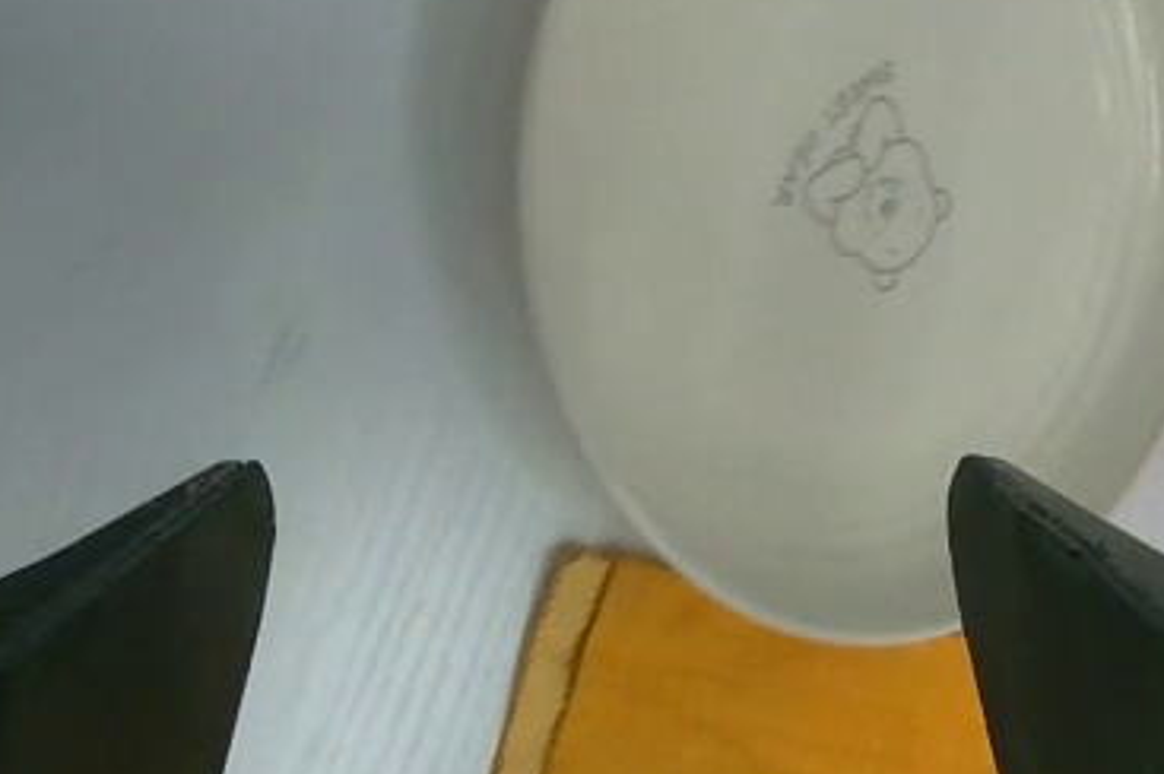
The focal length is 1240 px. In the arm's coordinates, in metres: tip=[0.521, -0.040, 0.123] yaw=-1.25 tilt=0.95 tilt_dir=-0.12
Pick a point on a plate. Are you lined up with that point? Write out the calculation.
Plate: at (880, 96)
Going straight down, the gripper lands at: (353, 420)
Gap right in the picture ≈ 0.122 m
Gap up in the picture ≈ 0.067 m
Picture right, in the arm's axes = (cos(yaw), sin(yaw)) = (cos(-1.25), sin(-1.25)) = (0.315, -0.949)
Picture up, in the arm's axes = (-sin(yaw), cos(yaw)) = (0.949, 0.315)
Move = gap right × picture right + gap up × picture up = 0.122 × (0.315, -0.949) + 0.067 × (0.949, 0.315) = (0.102, -0.095) m
Target = tip + move = (0.521, -0.040) + (0.102, -0.095) = (0.623, -0.135) m
Length of the move = √(0.102² + (-0.095)²) = 0.139 m
Lined up (within 0.02 m)? 0.139 ≥ 0.02, so no
